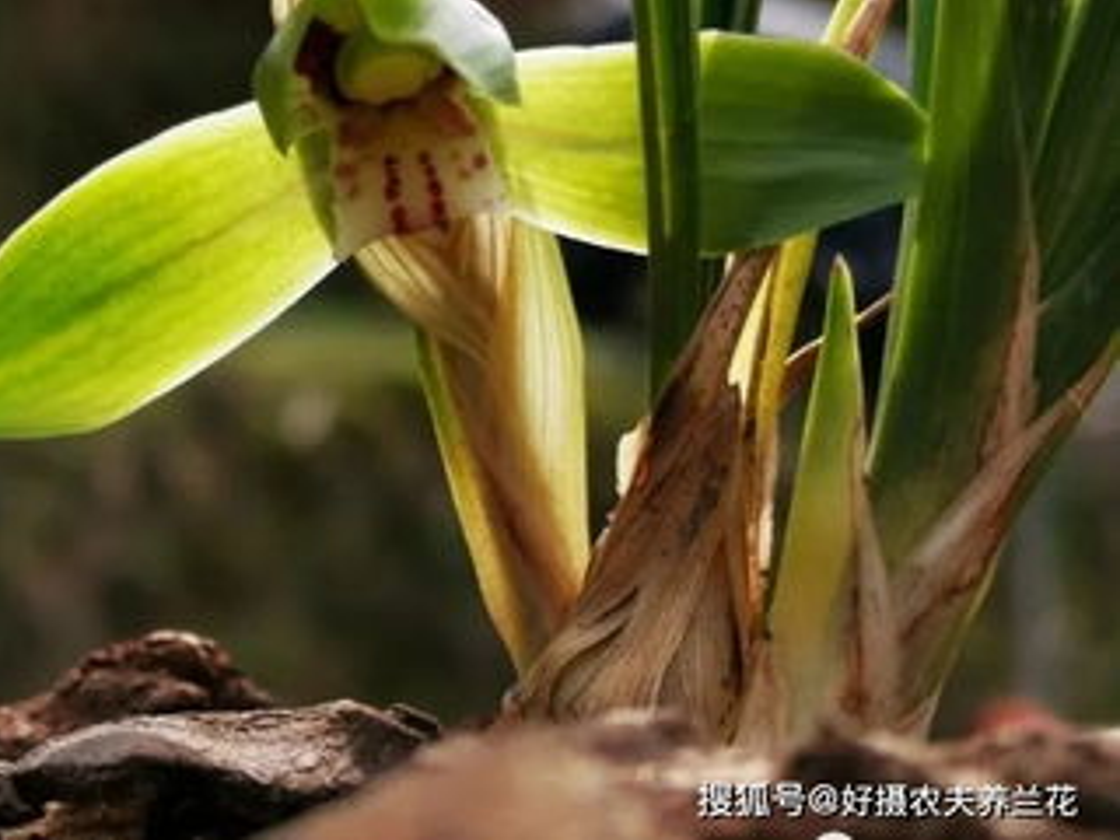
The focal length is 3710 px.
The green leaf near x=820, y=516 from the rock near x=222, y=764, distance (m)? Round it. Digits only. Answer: 0.04
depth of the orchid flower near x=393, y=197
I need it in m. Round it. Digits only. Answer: 0.20
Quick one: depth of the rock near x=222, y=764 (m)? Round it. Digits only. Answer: 0.20
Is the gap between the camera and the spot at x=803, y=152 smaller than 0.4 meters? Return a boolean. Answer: True
